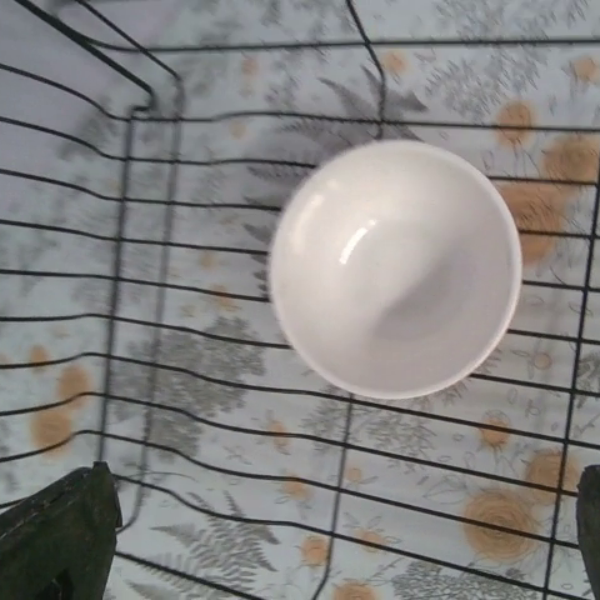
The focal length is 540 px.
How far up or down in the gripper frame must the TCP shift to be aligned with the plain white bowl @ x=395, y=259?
3.9 cm down

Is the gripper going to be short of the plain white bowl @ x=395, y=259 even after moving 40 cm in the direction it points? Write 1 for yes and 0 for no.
0

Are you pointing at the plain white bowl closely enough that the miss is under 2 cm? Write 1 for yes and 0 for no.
0

